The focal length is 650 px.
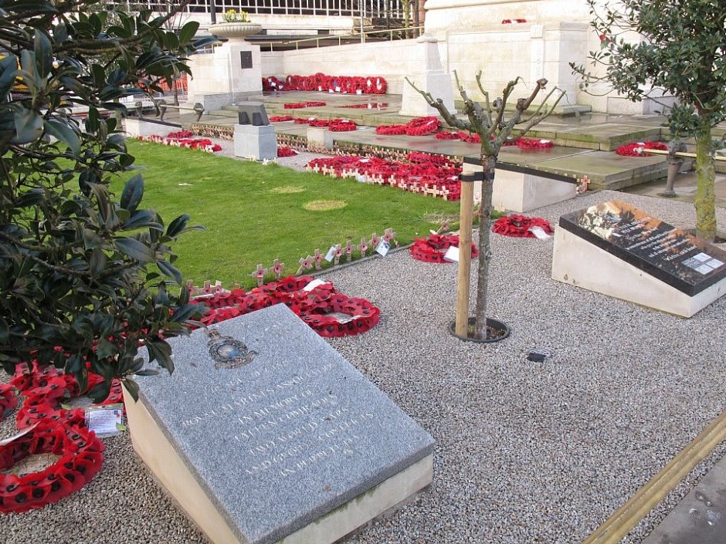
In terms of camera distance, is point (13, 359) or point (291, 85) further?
point (291, 85)

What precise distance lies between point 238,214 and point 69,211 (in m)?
7.42

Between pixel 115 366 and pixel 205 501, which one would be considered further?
pixel 205 501

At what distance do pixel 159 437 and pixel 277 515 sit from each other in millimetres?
903

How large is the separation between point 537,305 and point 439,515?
3172 mm

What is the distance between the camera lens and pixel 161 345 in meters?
2.17

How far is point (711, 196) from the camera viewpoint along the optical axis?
7437 mm

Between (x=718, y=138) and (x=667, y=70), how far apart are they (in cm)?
761

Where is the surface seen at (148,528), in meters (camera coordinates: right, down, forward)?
(-1.11, 1.33, 3.39)

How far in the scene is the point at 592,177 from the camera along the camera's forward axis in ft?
35.9

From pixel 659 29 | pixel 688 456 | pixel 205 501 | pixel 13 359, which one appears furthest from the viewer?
pixel 659 29

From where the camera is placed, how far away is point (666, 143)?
14.0 metres

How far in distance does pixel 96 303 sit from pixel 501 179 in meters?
8.00

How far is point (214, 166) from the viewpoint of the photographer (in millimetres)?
13925

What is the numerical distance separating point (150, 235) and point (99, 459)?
7.74ft

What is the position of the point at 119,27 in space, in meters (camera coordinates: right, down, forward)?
(-0.76, -0.76, 2.05)

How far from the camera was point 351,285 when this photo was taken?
6.83 metres

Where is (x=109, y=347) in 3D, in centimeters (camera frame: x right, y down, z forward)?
(-80, 24, 207)

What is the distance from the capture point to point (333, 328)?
18.4 ft

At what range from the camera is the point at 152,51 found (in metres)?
1.98

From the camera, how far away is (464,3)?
913 inches

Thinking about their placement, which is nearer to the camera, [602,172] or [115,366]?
[115,366]

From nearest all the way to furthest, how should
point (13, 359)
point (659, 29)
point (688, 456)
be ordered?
point (13, 359)
point (688, 456)
point (659, 29)
